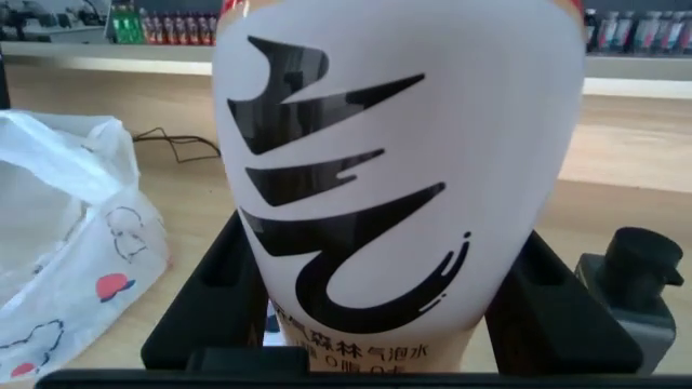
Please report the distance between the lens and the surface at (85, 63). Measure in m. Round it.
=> 0.53 metres.
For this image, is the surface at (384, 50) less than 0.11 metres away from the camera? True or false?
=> True.
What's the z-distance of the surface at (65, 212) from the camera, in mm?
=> 467 millimetres.
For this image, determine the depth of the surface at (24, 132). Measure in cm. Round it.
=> 38 centimetres.
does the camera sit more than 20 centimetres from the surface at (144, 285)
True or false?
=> True.
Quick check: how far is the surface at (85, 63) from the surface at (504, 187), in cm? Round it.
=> 66 centimetres.
